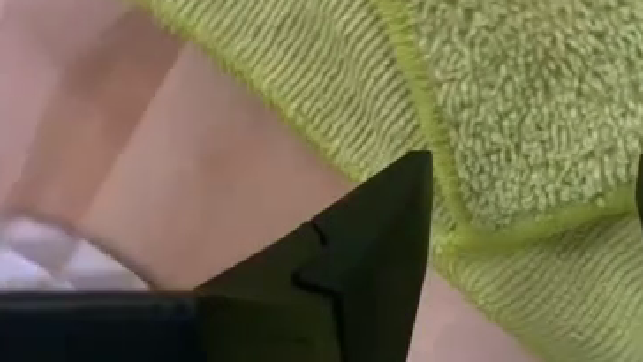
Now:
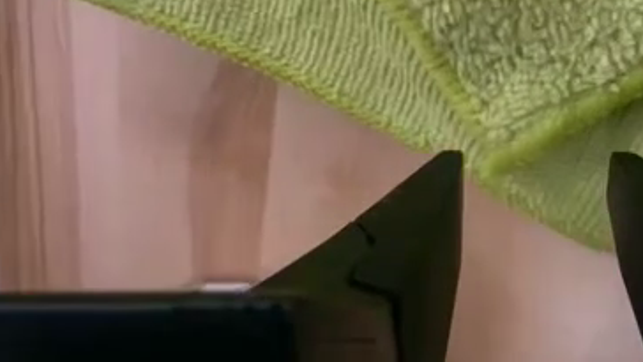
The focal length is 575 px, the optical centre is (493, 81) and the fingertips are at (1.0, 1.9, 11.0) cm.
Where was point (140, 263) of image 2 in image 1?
out of view
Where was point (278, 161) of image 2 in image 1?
[151, 119]
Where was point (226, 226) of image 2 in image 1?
[68, 166]
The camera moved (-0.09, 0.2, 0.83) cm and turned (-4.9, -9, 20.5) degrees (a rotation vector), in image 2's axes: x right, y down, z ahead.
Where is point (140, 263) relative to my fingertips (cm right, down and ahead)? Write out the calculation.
Match in image 1: out of view, so can't triangulate
Depth by eye: about 16.5 cm
Right of the camera: about -10.3 cm
Down from the camera: about 5.3 cm
From the fingertips = (right, down, depth) - fingertips = (-10.3, 5.3, 16.5) - (1.0, 1.9, 11.0) = (-11.3, 3.4, 5.5) cm
Between the fingers? no
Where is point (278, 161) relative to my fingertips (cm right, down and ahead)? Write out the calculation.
Match in image 1: (151, 119)
Lens distortion: small, but the parallax is too slight for a reliable depth
Depth by eye: about 14.1 cm
Right of the camera = (x - centre x) * depth / focal length = (278 - 493) * 14.1 / 575 = -5.3 cm
Down from the camera = (y - centre y) * depth / focal length = (161 - 81) * 14.1 / 575 = 2.0 cm
From the fingertips = (right, down, depth) - fingertips = (-5.3, 2.0, 14.1) - (1.0, 1.9, 11.0) = (-6.3, 0.1, 3.1) cm
Between the fingers? no
